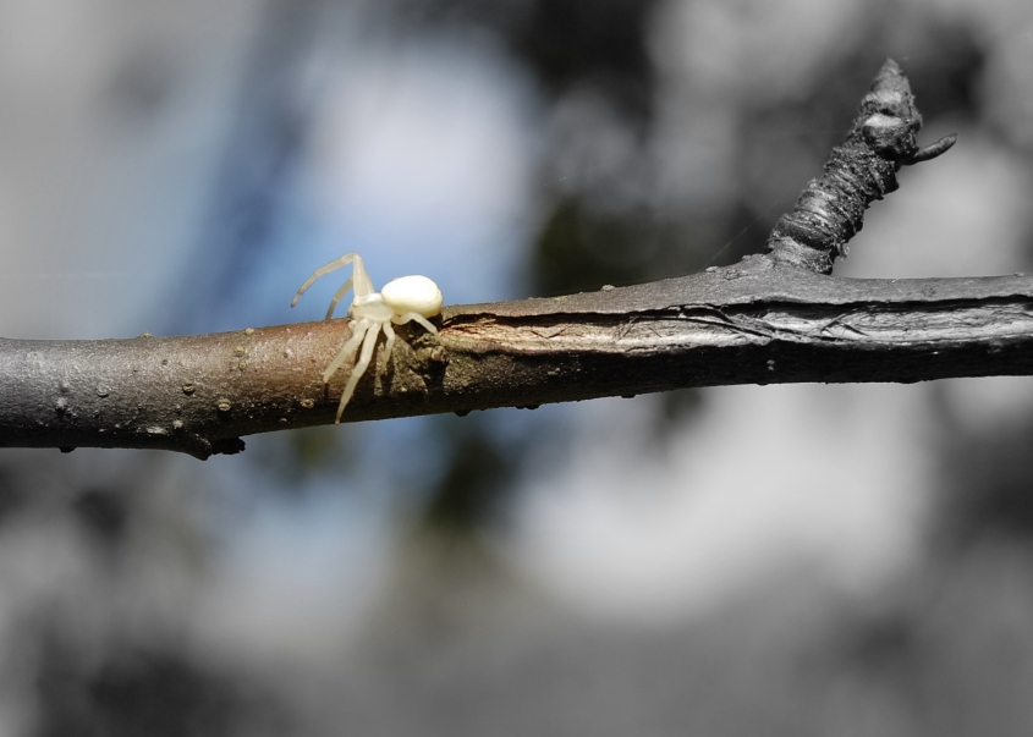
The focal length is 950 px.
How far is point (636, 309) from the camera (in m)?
0.075
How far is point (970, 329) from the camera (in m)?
0.073
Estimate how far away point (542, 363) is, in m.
0.076
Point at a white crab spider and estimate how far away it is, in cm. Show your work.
Position in the image: (374, 314)
Endpoints: (323, 381), (408, 276)
Size in the image = √((408 − 323)² + (381 − 276)²) = 135 px
Physical size ≈ 1.1 cm
Distance from the camera = focal length × physical size ÷ size in the image = 950 × 1.1 ÷ 135 = 7.7 cm
